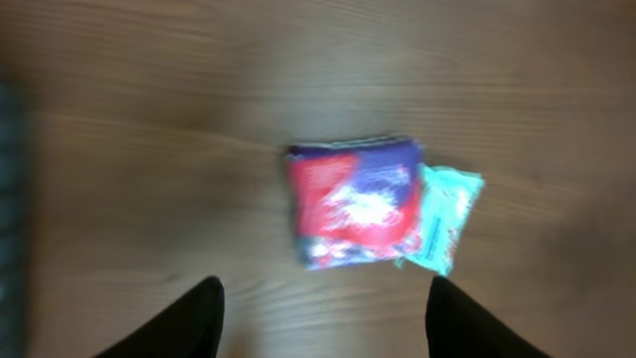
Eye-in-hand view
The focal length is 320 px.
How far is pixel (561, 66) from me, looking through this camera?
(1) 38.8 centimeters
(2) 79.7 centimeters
(1)
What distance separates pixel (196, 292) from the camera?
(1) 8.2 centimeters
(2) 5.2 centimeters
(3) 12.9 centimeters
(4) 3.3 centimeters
(1)
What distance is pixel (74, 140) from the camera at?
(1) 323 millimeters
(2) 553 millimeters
(1)
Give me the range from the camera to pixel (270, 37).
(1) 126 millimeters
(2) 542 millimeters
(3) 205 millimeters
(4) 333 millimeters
(4)
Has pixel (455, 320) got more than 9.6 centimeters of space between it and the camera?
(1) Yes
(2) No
(2)
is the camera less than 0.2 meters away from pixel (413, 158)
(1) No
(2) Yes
(1)
